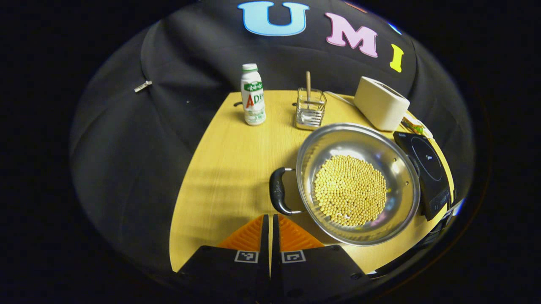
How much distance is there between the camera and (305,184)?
22.6 centimetres

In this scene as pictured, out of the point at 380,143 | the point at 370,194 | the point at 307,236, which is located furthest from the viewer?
the point at 380,143

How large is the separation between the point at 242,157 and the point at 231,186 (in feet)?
0.274

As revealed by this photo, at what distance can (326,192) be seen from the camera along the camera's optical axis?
22.5 centimetres

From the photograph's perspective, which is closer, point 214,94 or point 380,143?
point 380,143

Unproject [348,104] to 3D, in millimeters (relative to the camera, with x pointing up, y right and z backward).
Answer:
(253, 348, -493)

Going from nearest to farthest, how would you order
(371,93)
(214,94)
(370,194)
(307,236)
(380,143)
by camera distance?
(307,236)
(370,194)
(380,143)
(371,93)
(214,94)

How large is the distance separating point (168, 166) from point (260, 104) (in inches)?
22.66

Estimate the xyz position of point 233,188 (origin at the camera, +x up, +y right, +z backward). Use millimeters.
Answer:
(-74, -70, -249)

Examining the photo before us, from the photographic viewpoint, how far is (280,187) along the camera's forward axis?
0.565 ft

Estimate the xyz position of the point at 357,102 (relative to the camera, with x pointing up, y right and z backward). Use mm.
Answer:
(252, 375, -449)

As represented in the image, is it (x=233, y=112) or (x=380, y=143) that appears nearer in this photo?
(x=380, y=143)

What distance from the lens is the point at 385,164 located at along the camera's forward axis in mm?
240

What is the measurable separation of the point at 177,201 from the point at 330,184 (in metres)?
0.311

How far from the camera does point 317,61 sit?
487mm

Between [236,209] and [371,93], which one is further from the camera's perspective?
[371,93]

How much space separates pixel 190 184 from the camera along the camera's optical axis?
246mm

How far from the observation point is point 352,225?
6.74 inches

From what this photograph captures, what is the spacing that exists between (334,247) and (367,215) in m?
0.188

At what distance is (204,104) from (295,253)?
0.739 m

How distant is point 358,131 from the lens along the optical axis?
264mm

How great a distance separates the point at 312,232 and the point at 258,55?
2.403ft

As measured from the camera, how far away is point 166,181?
0.522 metres
